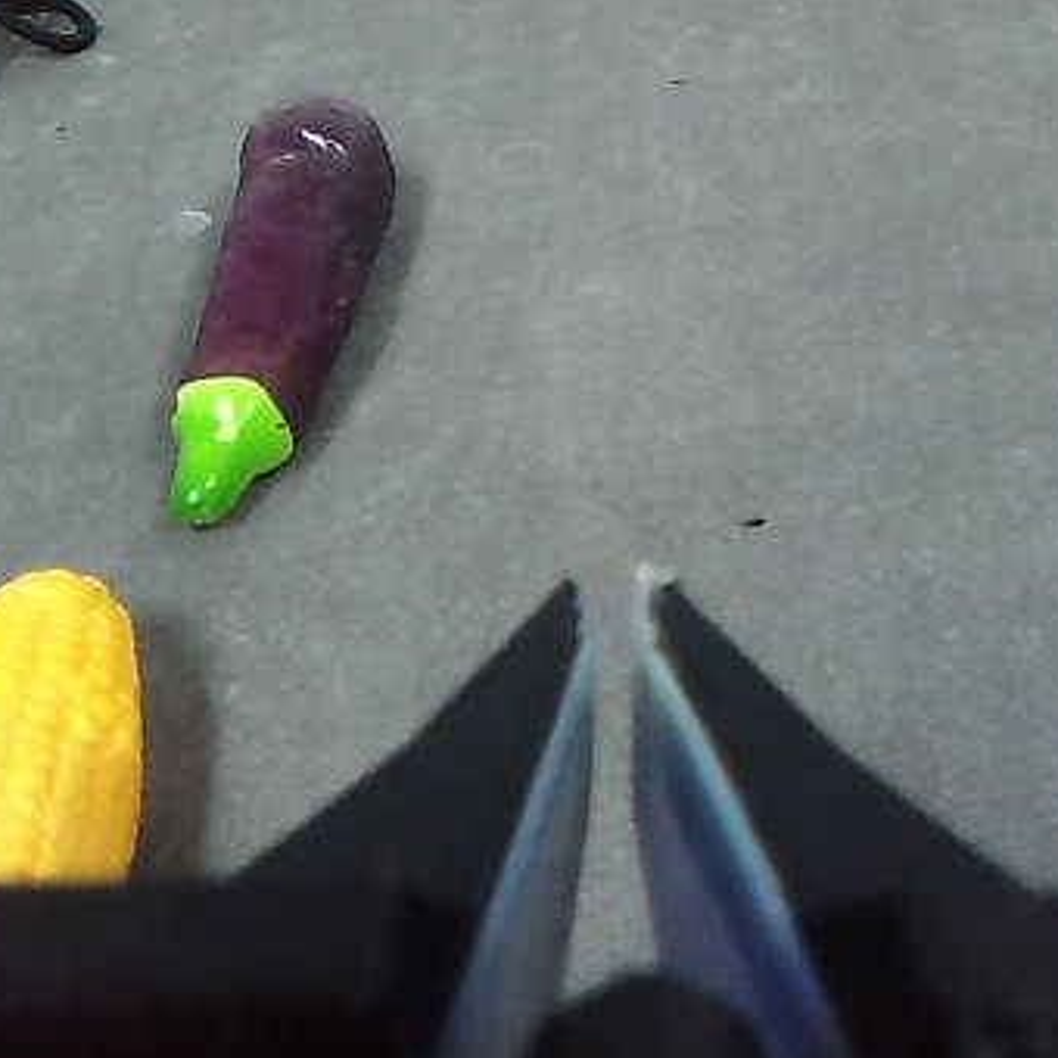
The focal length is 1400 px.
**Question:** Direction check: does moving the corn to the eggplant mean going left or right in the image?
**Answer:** Right.

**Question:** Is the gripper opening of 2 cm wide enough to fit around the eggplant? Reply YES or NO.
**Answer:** NO.

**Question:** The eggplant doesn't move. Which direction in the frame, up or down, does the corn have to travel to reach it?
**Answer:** Up.

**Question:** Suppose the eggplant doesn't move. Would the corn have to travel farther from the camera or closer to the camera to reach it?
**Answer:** Farther.

